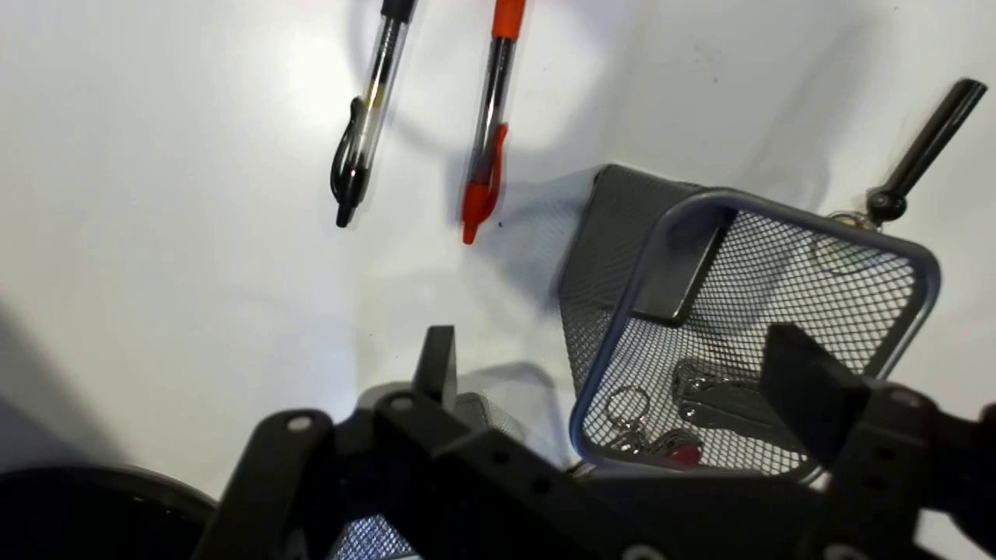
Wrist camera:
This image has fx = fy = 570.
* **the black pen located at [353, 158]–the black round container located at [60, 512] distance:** 23.8 cm
